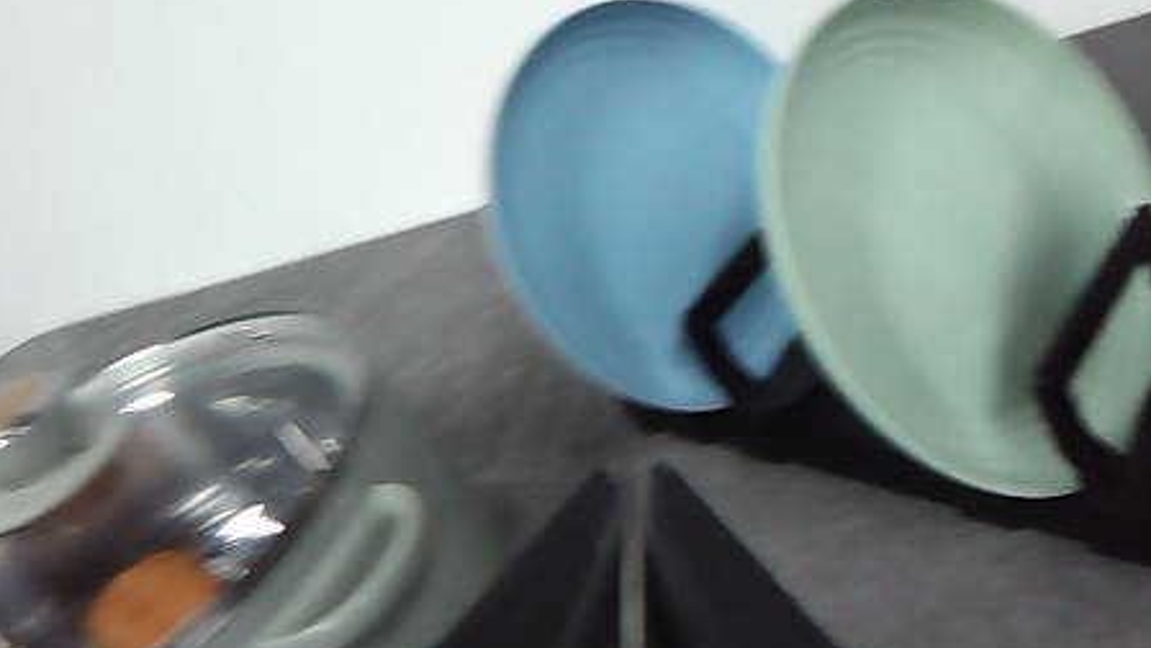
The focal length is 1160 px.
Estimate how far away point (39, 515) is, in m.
0.422
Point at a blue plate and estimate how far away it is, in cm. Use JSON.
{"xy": [633, 114], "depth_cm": 56.8}
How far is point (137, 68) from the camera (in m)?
0.912
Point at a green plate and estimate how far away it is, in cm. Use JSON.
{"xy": [957, 168], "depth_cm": 47.2}
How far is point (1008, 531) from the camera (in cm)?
44.3
